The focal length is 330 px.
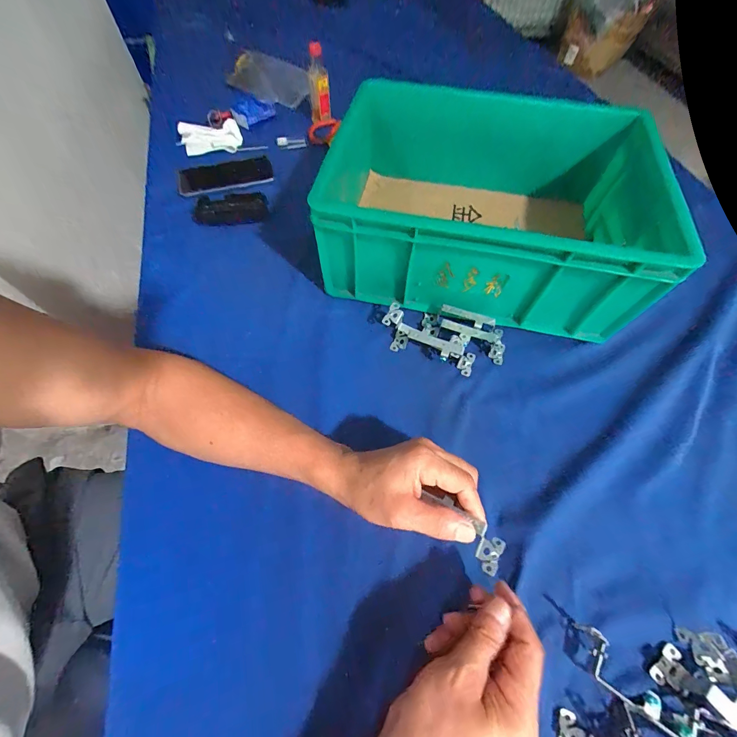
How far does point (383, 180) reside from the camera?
0.560m

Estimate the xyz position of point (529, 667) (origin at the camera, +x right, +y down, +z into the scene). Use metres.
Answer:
(0.111, 0.206, 0.230)

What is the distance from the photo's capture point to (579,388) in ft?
1.335

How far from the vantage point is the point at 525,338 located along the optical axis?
444 millimetres

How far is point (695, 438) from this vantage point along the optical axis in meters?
0.377

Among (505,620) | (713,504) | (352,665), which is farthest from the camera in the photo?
(713,504)

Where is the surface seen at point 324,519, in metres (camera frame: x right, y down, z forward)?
(-0.063, 0.217, 0.480)

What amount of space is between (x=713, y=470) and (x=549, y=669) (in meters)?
0.275

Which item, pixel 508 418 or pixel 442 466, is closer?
pixel 442 466

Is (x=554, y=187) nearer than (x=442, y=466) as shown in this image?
No

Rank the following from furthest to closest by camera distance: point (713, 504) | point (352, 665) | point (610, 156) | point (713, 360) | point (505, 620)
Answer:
point (610, 156), point (713, 360), point (713, 504), point (352, 665), point (505, 620)

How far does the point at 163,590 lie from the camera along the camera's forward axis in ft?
1.407

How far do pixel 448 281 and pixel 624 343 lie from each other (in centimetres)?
24.6

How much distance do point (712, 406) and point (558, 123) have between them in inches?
17.67

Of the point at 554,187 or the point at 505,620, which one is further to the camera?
the point at 554,187

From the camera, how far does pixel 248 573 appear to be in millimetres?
456

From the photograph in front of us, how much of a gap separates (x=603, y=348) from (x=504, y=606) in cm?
33.7

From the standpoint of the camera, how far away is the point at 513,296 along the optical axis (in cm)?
41.2

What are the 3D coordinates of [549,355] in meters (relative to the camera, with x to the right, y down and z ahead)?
(0.235, -0.017, 0.433)

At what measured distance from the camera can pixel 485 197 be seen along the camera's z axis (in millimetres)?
560

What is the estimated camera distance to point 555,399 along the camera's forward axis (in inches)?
15.76

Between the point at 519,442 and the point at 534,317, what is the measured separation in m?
0.168

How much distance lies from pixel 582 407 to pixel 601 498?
102 millimetres
